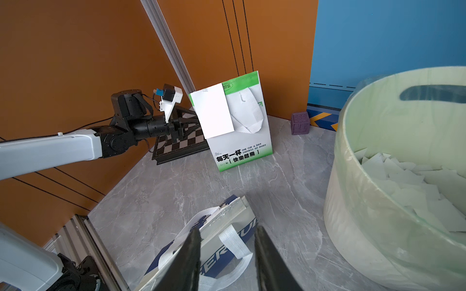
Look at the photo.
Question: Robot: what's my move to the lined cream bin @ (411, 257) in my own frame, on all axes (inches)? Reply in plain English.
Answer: Should be 7.0 inches to the right, 3.1 inches down and 1.4 inches forward.

